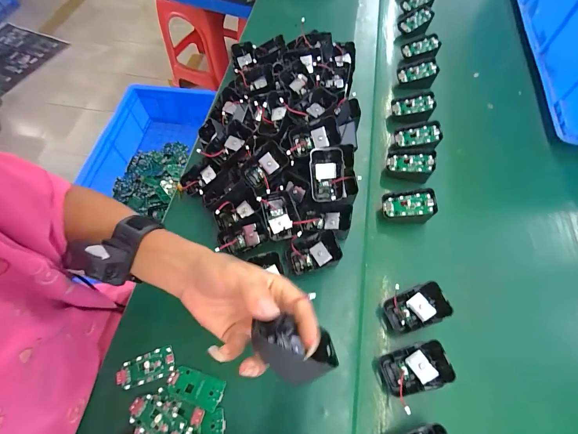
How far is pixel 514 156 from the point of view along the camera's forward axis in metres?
0.592

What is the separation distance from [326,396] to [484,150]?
0.554 m

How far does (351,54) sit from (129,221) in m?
0.499

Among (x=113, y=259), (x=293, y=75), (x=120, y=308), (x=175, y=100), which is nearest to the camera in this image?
(x=113, y=259)

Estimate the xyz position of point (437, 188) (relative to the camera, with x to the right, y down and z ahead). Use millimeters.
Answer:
(328, -62, 662)

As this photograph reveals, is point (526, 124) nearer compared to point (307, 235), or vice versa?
point (307, 235)

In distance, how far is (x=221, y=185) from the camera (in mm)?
454

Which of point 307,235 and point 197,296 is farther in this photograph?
point 307,235

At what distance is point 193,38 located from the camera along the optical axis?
1572 mm

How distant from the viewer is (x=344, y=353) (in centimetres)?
34.4

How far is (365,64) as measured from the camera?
623 mm

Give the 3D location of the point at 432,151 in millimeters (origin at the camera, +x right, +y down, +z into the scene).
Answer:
(217, -99, 454)

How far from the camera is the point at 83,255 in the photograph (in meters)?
0.280

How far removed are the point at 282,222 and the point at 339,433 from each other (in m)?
0.243

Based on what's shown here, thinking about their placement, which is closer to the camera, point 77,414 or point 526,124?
point 77,414

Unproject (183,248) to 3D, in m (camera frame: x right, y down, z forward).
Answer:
(-0.106, 0.032, 0.301)

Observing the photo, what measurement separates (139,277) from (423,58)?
2.022 ft

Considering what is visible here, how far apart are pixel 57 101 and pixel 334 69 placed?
1856 mm

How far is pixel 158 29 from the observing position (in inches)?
77.30

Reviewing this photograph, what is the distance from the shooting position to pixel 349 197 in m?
0.410

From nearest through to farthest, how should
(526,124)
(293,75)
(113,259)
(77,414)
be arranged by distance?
(113,259), (77,414), (293,75), (526,124)

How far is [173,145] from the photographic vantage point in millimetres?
1018

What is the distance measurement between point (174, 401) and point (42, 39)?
8.399 ft
